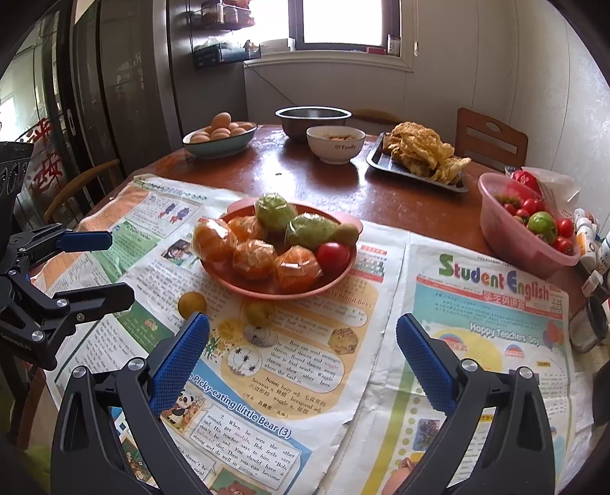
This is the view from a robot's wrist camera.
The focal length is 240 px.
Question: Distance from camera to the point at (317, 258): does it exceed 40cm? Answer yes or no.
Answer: No

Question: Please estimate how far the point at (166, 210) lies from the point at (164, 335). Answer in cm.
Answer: Approx. 22.1cm

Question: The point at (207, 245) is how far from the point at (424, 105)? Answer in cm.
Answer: Approx. 127.2cm

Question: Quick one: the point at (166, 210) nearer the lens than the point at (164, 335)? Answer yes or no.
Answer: No

